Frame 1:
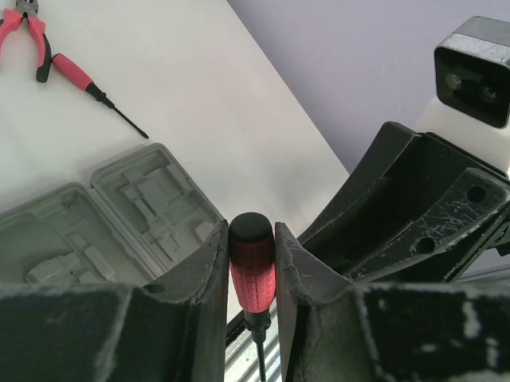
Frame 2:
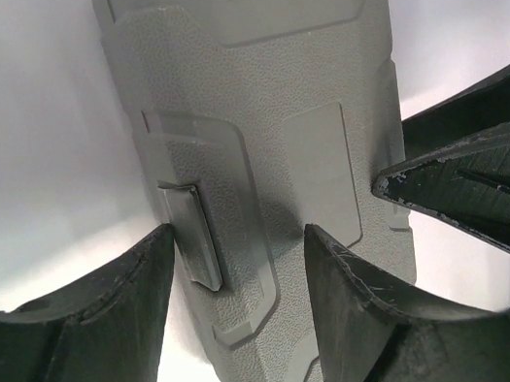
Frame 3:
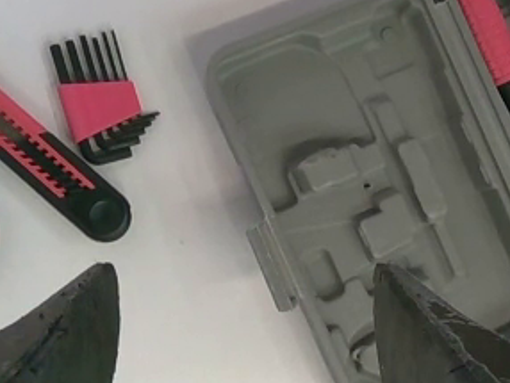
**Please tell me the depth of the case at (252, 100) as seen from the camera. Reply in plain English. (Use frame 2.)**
It's 13.0 centimeters away.

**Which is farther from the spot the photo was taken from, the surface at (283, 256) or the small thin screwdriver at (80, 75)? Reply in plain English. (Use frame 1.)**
the small thin screwdriver at (80, 75)

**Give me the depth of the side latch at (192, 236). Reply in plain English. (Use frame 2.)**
It's roughly 13.3 centimeters from the lens.

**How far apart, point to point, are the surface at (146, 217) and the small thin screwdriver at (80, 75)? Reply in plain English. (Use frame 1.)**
I'd say 22.7 centimeters.

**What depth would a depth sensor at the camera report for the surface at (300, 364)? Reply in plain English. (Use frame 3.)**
It's about 34.2 centimeters away.

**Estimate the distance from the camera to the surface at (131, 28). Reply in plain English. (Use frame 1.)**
About 55.8 centimeters.

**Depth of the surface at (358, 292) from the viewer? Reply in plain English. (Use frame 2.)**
It's 8.4 centimeters away.

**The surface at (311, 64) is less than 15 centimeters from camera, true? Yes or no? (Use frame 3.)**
No.

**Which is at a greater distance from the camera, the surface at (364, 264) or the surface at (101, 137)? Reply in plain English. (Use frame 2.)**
The surface at (101, 137) is further away.

